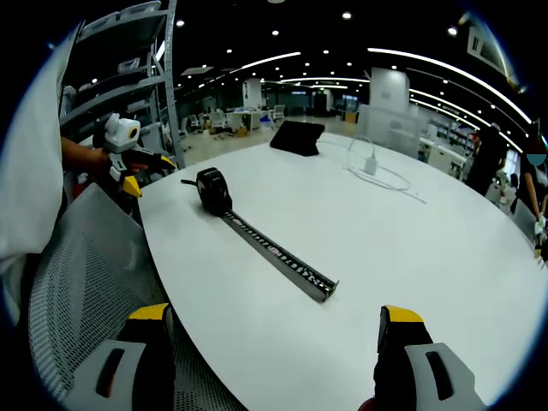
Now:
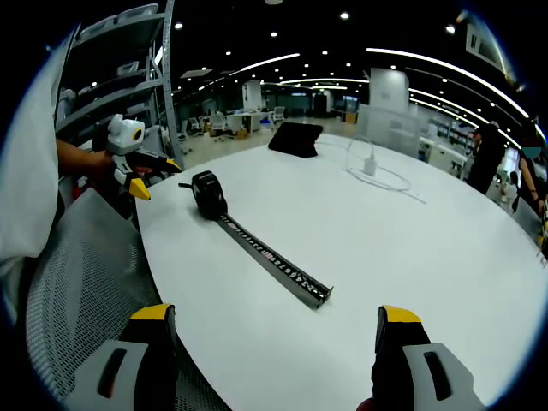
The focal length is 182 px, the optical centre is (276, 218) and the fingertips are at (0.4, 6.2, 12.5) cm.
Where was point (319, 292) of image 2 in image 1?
[325, 286]
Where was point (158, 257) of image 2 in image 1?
[161, 253]
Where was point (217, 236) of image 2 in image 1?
[222, 232]
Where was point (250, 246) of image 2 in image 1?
[256, 241]
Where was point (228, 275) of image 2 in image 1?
[234, 270]
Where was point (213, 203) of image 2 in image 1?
[218, 199]
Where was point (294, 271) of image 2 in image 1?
[300, 266]
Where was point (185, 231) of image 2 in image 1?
[189, 227]
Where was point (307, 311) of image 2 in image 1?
[313, 305]
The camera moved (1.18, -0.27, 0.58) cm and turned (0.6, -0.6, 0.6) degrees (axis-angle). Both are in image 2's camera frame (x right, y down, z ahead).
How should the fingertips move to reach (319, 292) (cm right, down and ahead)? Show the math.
In image 1: (325, 286)
Lens distortion: small
Without the rotation = (325, 286) rotated by (-0.6, 0.6, -0.6) degrees = (328, 288)
Parallax in x = 328 - 319 = 9 px, too small to triangulate
Estimated depth: about 19.1 cm
Right of the camera: about 4.9 cm
Down from the camera: about 8.5 cm
Offset = (right, down, depth) - fingertips = (4.9, 8.5, 19.1) - (0.4, 6.2, 12.5) = (4.5, 2.3, 6.6) cm
Between the fingers? no
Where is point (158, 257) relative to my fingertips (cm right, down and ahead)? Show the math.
In image 1: (161, 253)
Lens distortion: too large to triangulate
Estimated depth: about 25.5 cm
Right of the camera: about -19.8 cm
Down from the camera: about 6.5 cm
Offset = (right, down, depth) - fingertips = (-19.8, 6.5, 25.5) - (0.4, 6.2, 12.5) = (-20.2, 0.3, 13.0) cm
Between the fingers? no
